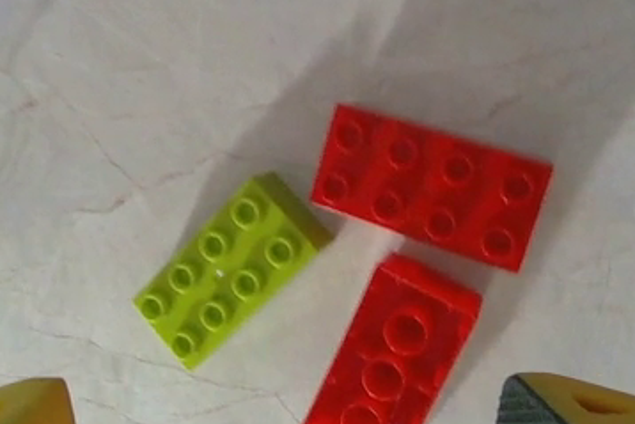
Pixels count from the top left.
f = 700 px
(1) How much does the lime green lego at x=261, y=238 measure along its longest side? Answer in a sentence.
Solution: At its longest, the lime green lego at x=261, y=238 measures roughly 66 millimetres.
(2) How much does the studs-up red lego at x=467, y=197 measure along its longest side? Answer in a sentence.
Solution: At its longest, the studs-up red lego at x=467, y=197 measures roughly 62 millimetres.
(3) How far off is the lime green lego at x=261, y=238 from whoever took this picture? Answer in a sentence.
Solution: The lime green lego at x=261, y=238 appears at a camera distance of 218 millimetres.
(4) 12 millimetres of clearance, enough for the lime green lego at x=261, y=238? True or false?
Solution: False
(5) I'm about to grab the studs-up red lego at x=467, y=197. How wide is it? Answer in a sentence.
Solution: Measured across, the studs-up red lego at x=467, y=197 comes to 31 millimetres.
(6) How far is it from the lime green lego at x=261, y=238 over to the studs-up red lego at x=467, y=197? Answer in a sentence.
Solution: The lime green lego at x=261, y=238 and the studs-up red lego at x=467, y=197 are 64 millimetres apart.
